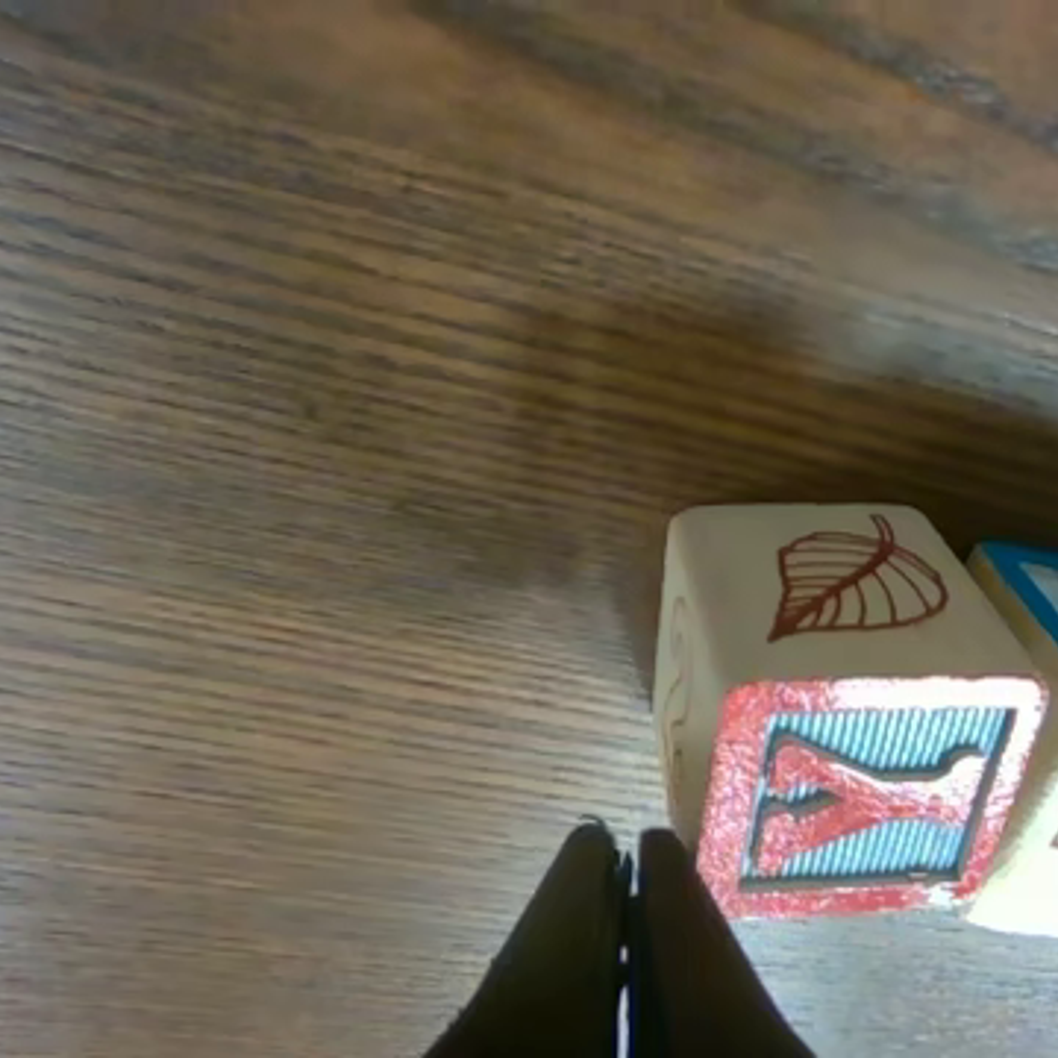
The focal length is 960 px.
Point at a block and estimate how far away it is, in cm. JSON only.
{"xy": [847, 686], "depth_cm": 8.2}
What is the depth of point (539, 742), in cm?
11.8
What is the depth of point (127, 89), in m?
0.079
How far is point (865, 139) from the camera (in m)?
0.087
